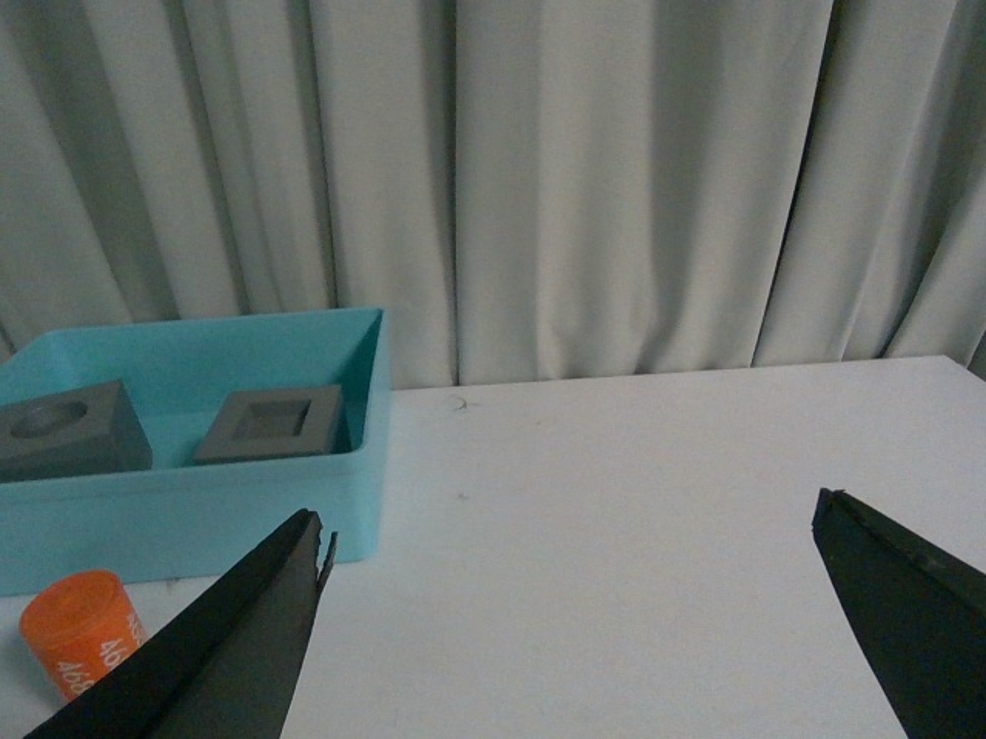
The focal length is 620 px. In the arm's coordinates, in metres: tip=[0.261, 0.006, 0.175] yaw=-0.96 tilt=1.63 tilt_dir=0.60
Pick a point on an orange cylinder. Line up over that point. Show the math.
Orange cylinder: pixel (80, 627)
Where the gripper would land: below the picture
Offset right in the picture ≈ -0.218 m
Offset up in the picture ≈ 0.133 m
Picture right, in the arm's axes = (cos(yaw), sin(yaw)) = (cos(-0.96), sin(-0.96)) = (0.574, -0.819)
Picture up, in the arm's axes = (-sin(yaw), cos(yaw)) = (0.819, 0.574)
Move = offset right × picture right + offset up × picture up = -0.218 × (0.574, -0.819) + 0.133 × (0.819, 0.574) = (-0.016, 0.255) m
New position = tip + move = (0.261, 0.006) + (-0.016, 0.255) = (0.245, 0.261) m
Distance to move = √((-0.016)² + 0.255²) = 0.256 m
Already lined up (within 0.02 m)? 0.256 ≥ 0.02, so no
